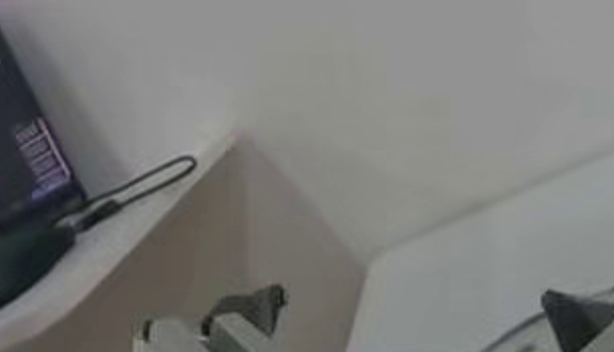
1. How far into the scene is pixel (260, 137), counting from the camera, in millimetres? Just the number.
731
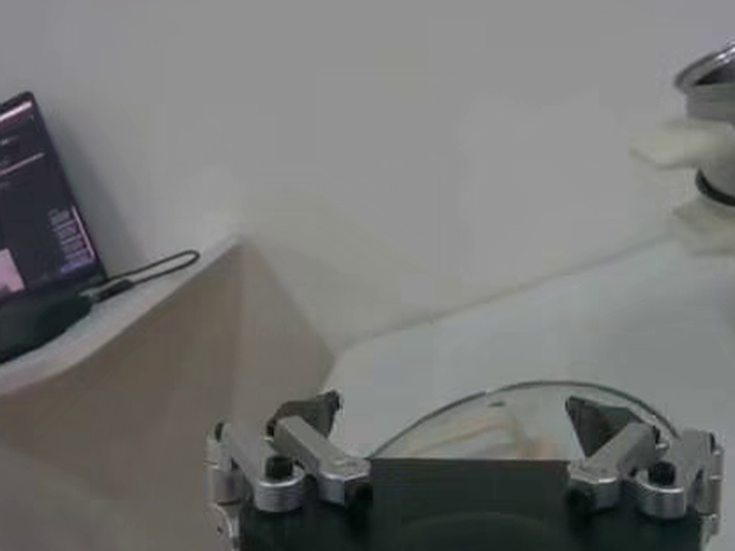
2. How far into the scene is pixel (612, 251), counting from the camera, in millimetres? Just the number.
686
